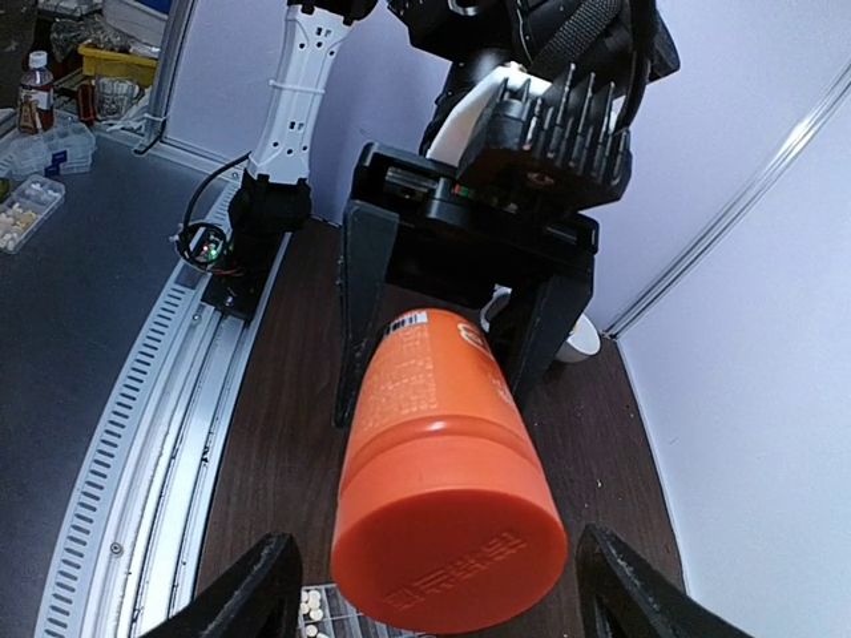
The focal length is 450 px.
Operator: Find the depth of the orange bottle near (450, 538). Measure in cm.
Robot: About 8 centimetres
